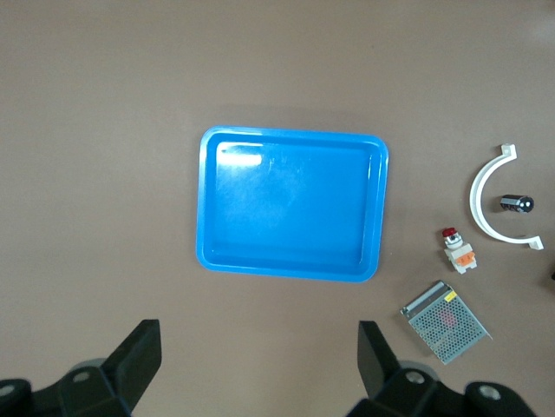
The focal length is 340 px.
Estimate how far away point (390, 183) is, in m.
0.62
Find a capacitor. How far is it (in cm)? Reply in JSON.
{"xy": [515, 203], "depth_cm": 57.2}
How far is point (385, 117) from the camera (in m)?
0.61
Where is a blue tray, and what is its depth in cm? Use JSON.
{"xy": [291, 199], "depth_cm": 62.8}
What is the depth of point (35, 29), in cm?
61.5
